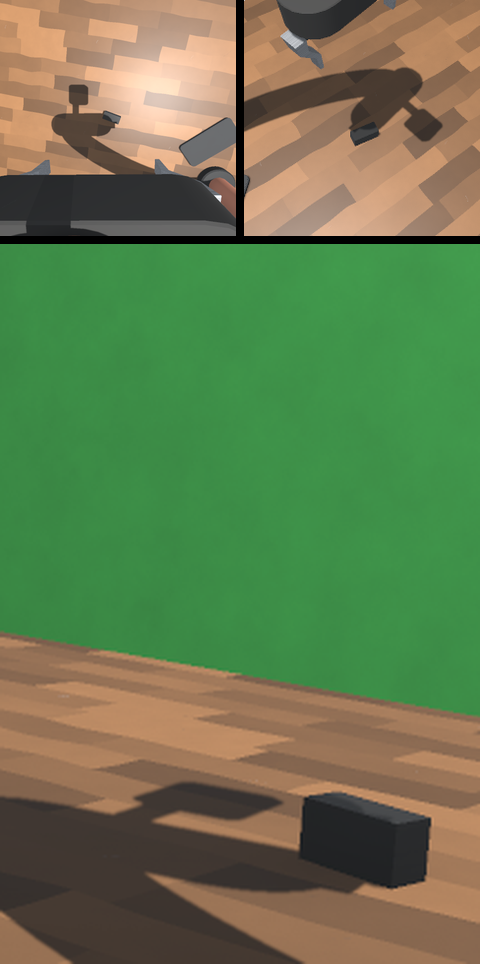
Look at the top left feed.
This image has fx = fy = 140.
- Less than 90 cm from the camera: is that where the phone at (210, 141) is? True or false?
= true
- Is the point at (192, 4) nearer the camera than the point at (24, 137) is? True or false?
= true
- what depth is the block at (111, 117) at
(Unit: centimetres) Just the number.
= 35.9
